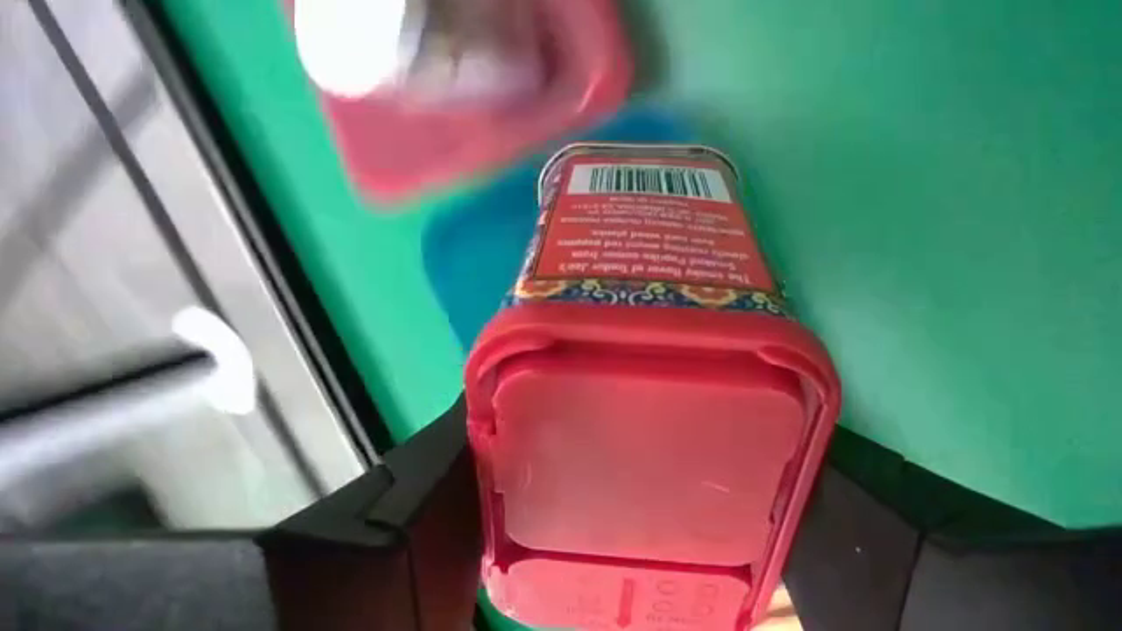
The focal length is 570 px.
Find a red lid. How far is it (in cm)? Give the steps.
Location: (653, 412)
Edge pixels: (479, 462), (810, 475)
Apparent span = √((810 − 479)² + (475 − 462)²) = 331 px
True span ≈ 4.4 cm
Depth = focal length × true span / apparent span = 570 × 4.4 / 331 = 7.6 cm
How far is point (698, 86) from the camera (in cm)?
25.6
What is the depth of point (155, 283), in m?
1.98
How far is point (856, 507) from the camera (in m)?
0.07
